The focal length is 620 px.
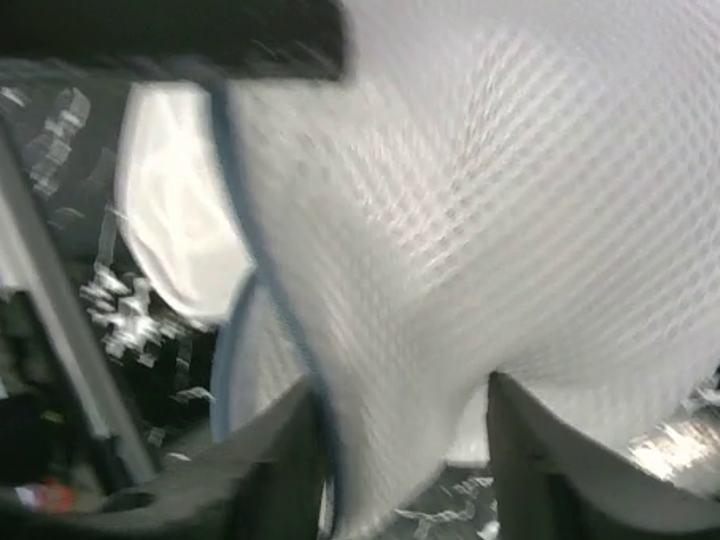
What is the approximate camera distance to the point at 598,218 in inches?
4.72

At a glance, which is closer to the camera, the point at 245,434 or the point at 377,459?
the point at 245,434

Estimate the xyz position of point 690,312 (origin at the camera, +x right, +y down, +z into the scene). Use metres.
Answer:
(0.069, 0.009, 0.125)

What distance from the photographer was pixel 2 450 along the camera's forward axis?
0.384 meters

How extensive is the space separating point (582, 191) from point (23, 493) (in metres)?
0.416

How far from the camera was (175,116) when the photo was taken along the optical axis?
338 mm

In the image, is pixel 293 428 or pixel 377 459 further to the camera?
pixel 377 459

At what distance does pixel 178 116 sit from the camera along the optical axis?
0.336 m

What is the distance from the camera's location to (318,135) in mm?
120

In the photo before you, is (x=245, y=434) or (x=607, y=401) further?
(x=607, y=401)

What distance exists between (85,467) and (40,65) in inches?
14.43

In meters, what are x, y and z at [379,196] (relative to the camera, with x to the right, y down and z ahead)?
(0.004, -0.014, 0.121)

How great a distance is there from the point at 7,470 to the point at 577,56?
401mm

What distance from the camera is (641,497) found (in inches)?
2.75

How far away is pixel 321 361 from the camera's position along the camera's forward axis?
0.121 metres

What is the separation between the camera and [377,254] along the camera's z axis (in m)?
0.122

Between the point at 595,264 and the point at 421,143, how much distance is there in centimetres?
4.2

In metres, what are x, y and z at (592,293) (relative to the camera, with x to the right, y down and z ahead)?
(0.048, 0.005, 0.124)

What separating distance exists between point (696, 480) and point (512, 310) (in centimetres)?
12.5

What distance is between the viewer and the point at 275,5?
0.374 ft
